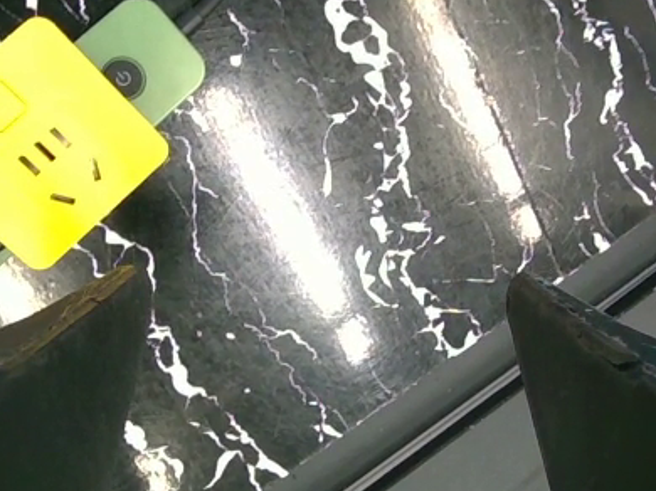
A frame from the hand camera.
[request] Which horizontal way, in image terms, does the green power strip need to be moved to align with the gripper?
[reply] right
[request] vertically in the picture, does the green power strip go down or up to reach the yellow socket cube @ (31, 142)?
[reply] down
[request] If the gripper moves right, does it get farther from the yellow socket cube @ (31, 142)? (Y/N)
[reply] Y
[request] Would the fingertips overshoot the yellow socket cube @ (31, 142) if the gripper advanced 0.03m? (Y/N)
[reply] N
